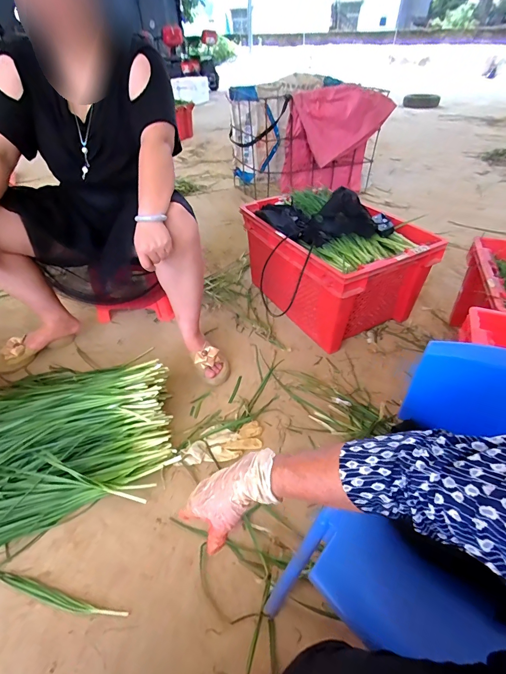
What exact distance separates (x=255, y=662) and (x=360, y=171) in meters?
2.539

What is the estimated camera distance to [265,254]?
124.2 centimetres

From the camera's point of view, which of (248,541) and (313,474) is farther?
(248,541)

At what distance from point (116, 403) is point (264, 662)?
564 millimetres

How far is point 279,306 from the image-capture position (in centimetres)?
130.1

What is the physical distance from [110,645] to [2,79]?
1.240 metres

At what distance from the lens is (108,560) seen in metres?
0.671

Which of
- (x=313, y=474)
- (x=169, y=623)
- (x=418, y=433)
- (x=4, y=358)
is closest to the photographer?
(x=418, y=433)

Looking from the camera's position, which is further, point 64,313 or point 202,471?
point 64,313

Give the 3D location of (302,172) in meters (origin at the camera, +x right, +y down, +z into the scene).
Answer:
(0.304, -1.014, 2.063)

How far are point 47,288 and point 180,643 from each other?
95.0 centimetres

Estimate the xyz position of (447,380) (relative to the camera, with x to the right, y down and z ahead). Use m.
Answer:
(0.272, 0.060, 0.467)

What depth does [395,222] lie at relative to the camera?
1.109m

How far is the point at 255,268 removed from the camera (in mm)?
1375

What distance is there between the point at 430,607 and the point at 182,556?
453mm

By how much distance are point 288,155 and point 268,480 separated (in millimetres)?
1959

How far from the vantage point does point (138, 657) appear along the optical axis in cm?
56.5

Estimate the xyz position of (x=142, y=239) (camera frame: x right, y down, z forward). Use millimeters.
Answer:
(-244, -216, 740)

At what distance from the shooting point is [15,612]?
0.609 meters

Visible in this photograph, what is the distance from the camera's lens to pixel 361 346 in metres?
1.144

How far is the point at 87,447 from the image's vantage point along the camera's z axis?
77.8 centimetres

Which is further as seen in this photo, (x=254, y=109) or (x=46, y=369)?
(x=254, y=109)

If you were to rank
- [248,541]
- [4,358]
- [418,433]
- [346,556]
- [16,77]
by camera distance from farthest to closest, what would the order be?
[4,358]
[16,77]
[248,541]
[346,556]
[418,433]
